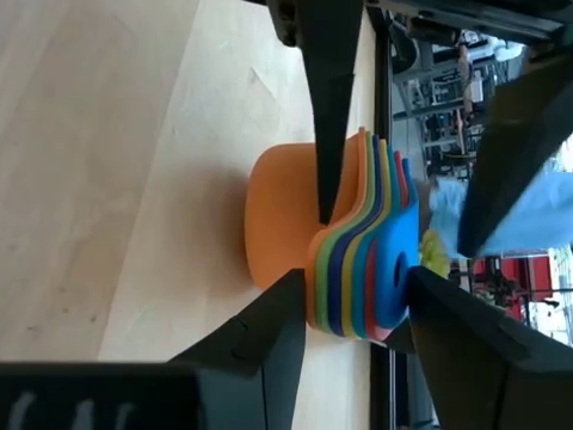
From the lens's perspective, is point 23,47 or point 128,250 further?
point 128,250

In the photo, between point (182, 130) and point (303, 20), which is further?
point (182, 130)

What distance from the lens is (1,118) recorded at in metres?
0.106

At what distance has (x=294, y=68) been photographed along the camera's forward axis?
275mm

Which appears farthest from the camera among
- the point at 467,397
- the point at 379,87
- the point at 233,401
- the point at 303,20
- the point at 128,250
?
the point at 379,87

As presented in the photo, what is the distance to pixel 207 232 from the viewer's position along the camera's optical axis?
173 millimetres

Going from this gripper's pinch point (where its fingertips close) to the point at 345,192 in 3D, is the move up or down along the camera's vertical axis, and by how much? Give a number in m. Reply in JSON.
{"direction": "up", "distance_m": 0.027}

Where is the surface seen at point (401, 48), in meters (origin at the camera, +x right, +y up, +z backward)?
(0.167, 0.241, -0.546)

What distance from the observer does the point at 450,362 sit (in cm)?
7.4

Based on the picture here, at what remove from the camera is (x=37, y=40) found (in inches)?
4.60

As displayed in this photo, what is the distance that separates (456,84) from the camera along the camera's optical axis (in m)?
3.391

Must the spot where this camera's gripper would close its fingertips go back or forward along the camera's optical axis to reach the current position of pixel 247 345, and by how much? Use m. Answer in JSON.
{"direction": "back", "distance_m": 0.045}

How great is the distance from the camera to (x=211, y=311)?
6.68 inches

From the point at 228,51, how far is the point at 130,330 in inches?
5.70

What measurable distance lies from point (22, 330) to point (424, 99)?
12.769ft

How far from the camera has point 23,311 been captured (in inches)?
4.15

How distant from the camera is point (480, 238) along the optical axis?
130 mm

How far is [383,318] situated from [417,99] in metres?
3.880

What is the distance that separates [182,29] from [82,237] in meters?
0.103

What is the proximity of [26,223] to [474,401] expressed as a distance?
4.56 inches

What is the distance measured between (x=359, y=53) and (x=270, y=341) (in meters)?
0.438

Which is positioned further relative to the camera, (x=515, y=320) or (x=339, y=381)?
(x=339, y=381)

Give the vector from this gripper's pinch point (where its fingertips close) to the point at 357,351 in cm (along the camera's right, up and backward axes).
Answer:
(4.2, -9.9, -21.8)

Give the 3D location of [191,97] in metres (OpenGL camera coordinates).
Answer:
(-0.042, 0.052, -0.174)

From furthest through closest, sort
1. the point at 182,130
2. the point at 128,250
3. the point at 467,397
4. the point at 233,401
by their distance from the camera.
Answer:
the point at 182,130 → the point at 128,250 → the point at 467,397 → the point at 233,401

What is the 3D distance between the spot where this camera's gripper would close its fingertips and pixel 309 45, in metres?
0.071

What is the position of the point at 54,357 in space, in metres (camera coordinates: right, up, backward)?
(-0.064, -0.040, -0.111)
